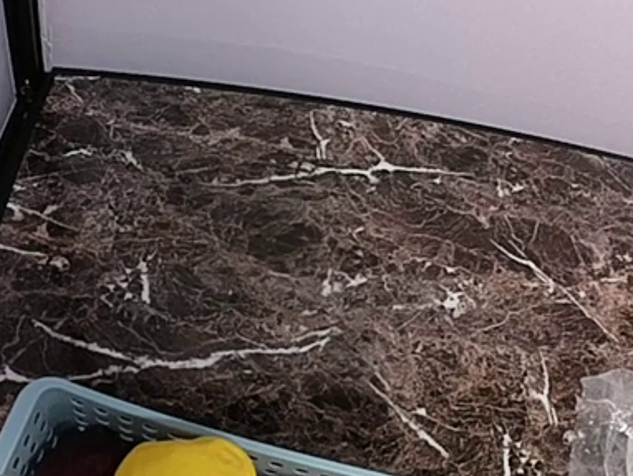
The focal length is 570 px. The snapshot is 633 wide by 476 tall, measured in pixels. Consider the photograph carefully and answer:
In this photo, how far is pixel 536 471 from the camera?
0.415 m

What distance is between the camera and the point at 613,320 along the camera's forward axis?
0.534m

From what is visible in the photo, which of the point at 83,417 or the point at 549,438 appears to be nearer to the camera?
the point at 83,417

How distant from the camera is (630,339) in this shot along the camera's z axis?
52.5 cm

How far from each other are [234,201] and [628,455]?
1.417 ft

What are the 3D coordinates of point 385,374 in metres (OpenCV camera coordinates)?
(0.055, 0.106, 0.437)

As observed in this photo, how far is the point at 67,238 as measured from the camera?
43.6 centimetres

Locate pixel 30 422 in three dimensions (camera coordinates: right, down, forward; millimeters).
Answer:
(-153, 102, 272)

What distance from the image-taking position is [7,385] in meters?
0.351

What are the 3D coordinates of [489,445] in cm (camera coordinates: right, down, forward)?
(14.0, 16.3, 42.0)

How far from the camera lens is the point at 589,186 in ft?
2.154

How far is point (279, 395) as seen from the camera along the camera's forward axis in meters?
0.405

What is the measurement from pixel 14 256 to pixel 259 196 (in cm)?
22.2

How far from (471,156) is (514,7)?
0.175m

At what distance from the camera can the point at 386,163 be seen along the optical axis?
0.583 metres

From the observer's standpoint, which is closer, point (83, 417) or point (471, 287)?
point (83, 417)

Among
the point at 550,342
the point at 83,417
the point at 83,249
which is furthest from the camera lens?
the point at 550,342

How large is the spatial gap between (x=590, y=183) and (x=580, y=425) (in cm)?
33.2

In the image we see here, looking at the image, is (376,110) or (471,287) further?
(376,110)

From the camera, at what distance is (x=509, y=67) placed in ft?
2.056

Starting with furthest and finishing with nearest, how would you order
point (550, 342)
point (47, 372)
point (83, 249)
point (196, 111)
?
point (196, 111) → point (550, 342) → point (83, 249) → point (47, 372)

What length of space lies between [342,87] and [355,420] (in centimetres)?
38.0

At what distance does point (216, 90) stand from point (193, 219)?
18.1 cm
